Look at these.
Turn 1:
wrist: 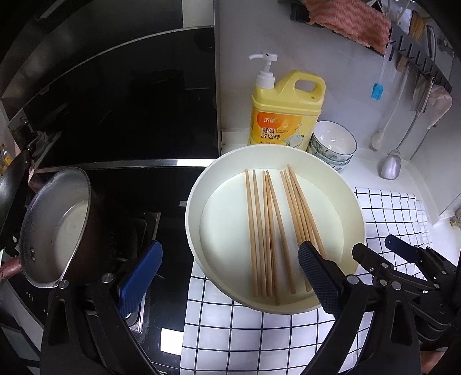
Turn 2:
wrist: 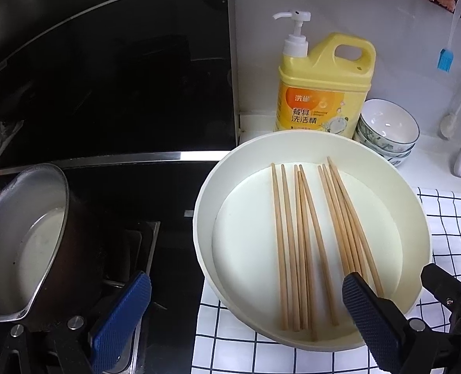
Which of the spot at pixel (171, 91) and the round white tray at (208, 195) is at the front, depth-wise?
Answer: Pretty sure it's the round white tray at (208, 195).
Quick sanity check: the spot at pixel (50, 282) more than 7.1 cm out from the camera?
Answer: Yep.
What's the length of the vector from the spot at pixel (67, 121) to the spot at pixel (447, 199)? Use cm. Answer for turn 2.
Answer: Straight line: 73.6 cm.
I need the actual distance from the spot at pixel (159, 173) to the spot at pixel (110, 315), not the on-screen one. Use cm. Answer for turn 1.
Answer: My estimate is 37.6 cm.
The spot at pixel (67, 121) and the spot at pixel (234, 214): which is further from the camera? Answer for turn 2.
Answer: The spot at pixel (67, 121) is further.
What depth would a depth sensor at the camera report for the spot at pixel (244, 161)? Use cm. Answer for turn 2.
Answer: The spot at pixel (244, 161) sits about 33.0 cm away.
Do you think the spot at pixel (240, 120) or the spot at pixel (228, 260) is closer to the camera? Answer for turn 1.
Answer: Should be the spot at pixel (228, 260).
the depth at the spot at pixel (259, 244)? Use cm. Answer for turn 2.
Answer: Approximately 28.7 cm.
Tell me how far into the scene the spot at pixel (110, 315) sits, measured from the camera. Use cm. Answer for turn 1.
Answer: The camera is 4.3 cm from the spot at pixel (110, 315).
